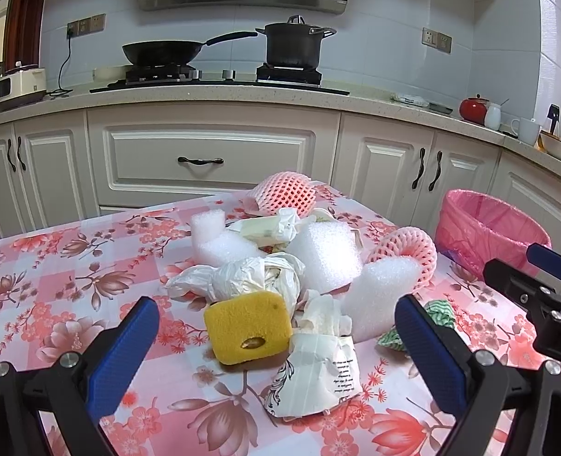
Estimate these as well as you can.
Input: From the camera's viewpoint, is the spot at (455, 130) closer in than the spot at (416, 405)? Reply YES or NO.
Output: NO
Input: Give me the depth of the spot at (490, 176). Answer in a sentence.
Output: From where the picture was taken, the spot at (490, 176) is about 78.4 centimetres away.
Input: How far away does the spot at (183, 275) sit from the point where this was shot? Answer in a sentence.
Output: In this image, the depth of the spot at (183, 275) is roughly 28.9 centimetres.
Input: Of the spot at (214, 317) and the spot at (110, 266), which sits deeper in the scene? Answer in a sentence.
Output: Seen from the camera, of the spot at (214, 317) and the spot at (110, 266) the further one is the spot at (110, 266).
Input: From the spot at (416, 405), how far is the spot at (110, 266)? Answer in a sentence.
Output: Measured point to point, the spot at (416, 405) and the spot at (110, 266) are 37.8 centimetres apart.
Input: Camera distance of the spot at (163, 420)? Answer in a sentence.
Output: The z-distance from the camera to the spot at (163, 420) is 17.1 centimetres.
